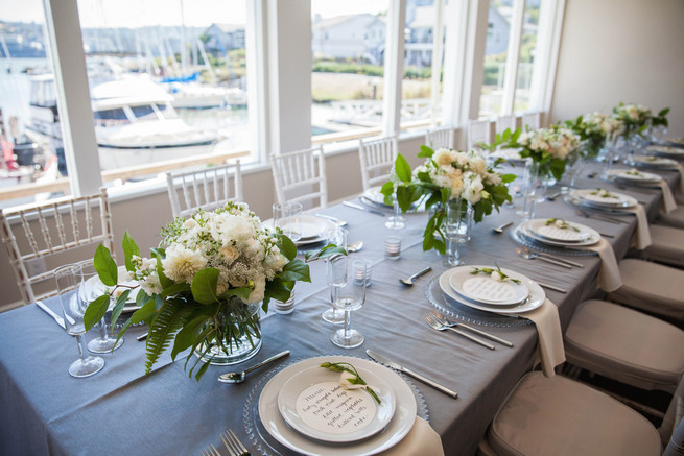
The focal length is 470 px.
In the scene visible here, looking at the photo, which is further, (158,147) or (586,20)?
(586,20)

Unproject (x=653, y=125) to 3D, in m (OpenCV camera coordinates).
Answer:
(2.71, -0.89, 4.08)

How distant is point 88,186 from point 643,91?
6233 millimetres

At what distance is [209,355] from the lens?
1102 mm

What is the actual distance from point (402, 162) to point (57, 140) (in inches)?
74.9

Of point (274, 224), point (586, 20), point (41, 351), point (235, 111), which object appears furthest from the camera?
point (586, 20)

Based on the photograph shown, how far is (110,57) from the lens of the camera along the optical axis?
8.65 ft

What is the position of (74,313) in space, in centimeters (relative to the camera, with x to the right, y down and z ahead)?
(-59, 19, 104)

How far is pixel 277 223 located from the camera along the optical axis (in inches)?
66.8

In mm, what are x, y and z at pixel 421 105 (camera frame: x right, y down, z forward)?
(844, -1300, 4973)

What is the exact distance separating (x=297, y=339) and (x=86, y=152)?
1.96 meters

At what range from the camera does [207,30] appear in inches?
121

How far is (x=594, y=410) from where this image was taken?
1352 millimetres

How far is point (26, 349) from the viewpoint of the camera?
45.0 inches

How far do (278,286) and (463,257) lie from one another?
88cm

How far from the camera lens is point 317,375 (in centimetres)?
101

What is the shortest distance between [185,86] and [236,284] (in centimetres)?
248

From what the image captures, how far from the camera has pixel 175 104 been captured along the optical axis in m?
3.04

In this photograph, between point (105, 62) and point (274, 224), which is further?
point (105, 62)

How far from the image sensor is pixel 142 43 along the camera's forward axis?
2771 mm

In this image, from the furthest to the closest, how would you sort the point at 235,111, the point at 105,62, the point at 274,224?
the point at 235,111
the point at 105,62
the point at 274,224

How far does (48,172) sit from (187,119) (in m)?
0.93
